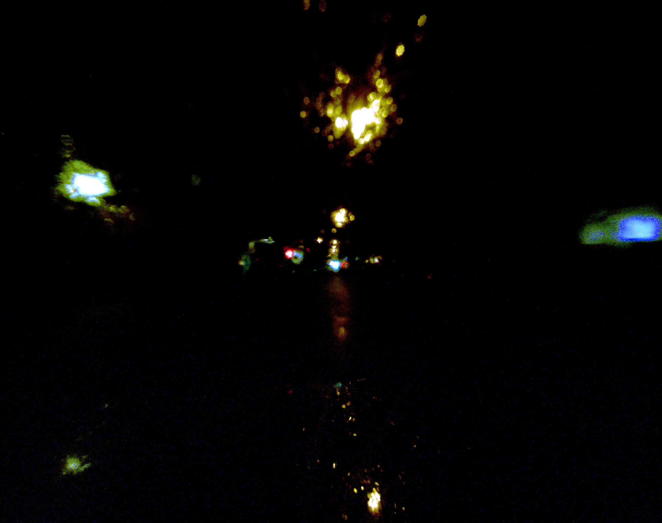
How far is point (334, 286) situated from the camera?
51.3 feet

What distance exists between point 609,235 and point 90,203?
36.5 m

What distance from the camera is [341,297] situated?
10.7 m

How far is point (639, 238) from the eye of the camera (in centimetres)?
749

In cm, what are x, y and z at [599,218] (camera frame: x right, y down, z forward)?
(946, -162, 824)

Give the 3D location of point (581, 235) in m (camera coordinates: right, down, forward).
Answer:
(9.05, -1.04, 8.46)

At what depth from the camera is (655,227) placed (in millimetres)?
7091

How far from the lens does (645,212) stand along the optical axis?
22.7 ft

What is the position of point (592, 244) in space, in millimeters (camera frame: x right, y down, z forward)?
(9430, -716, 8424)

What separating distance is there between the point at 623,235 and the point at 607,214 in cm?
106

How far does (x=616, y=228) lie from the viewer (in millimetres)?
8061

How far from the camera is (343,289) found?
13.7 m

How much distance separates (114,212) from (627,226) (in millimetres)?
28188

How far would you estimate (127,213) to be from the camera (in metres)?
17.6

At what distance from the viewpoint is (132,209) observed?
17.5 meters
